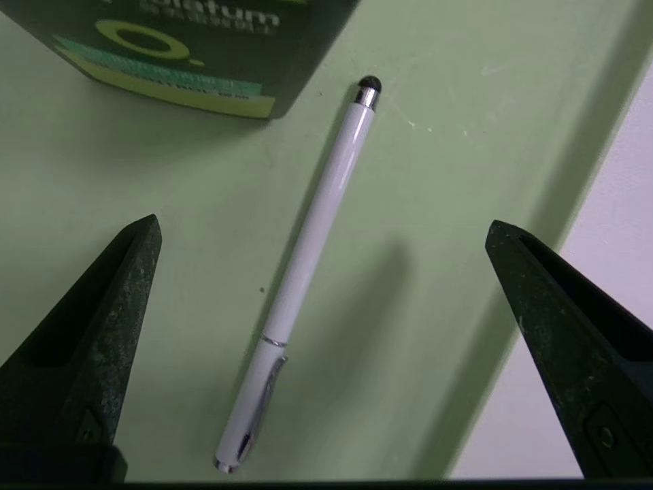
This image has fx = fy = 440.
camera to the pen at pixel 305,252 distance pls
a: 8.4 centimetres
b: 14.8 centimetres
b
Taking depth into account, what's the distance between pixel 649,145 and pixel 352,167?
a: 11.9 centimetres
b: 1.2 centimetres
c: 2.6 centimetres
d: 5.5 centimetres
a
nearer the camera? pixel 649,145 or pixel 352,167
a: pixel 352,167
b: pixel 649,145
a
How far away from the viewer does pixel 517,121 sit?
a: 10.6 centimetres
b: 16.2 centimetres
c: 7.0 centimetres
b
